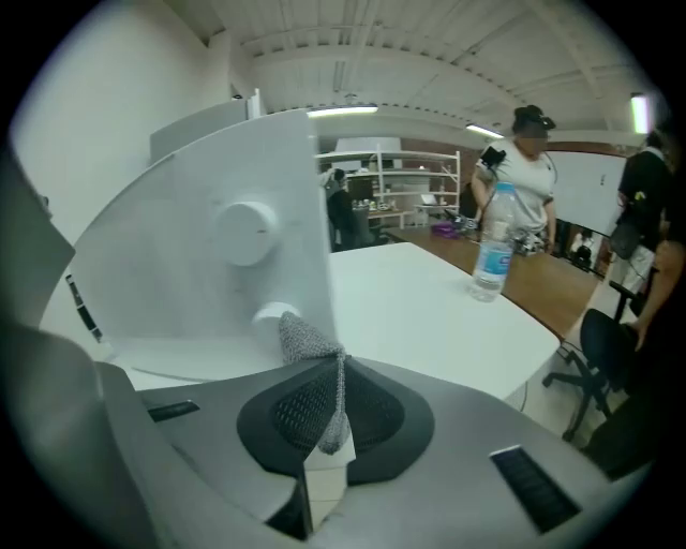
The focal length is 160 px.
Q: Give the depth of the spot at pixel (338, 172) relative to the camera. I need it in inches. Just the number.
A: 53.3
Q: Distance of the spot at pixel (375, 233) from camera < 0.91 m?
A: Nope
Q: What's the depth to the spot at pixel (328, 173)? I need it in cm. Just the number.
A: 134.0
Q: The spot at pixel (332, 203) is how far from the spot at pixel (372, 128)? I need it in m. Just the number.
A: 3.118
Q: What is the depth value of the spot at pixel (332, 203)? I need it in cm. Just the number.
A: 155.0
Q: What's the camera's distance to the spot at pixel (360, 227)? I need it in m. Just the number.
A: 1.604
